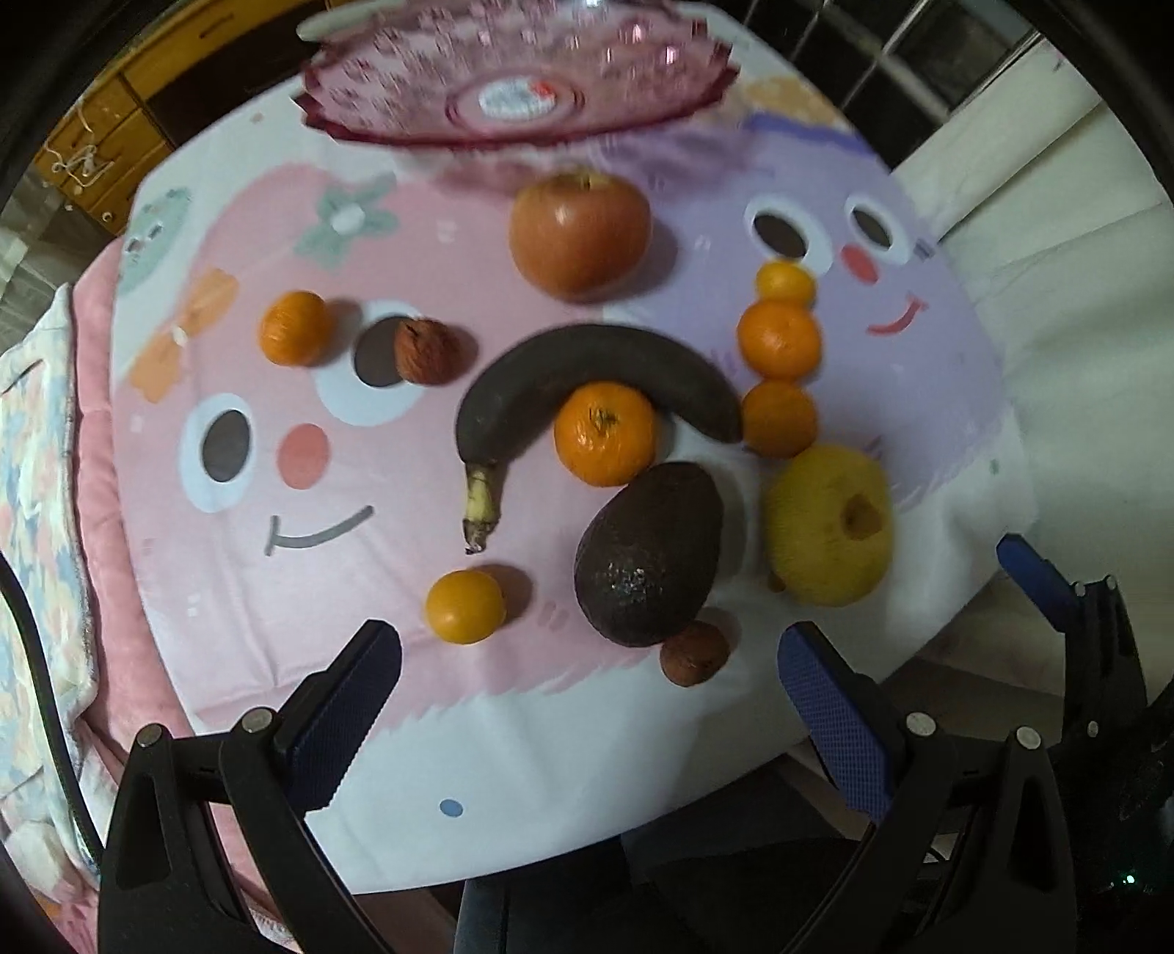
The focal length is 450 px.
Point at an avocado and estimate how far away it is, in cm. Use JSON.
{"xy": [646, 561], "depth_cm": 16.5}
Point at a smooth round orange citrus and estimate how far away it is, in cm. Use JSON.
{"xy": [467, 604], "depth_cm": 18.1}
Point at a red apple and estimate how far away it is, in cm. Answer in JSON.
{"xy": [580, 230], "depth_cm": 16.7}
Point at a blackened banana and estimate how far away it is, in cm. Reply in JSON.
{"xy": [515, 398], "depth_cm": 18.8}
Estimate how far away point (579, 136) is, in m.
0.15
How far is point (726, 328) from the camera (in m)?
0.23
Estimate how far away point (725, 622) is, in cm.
21.7
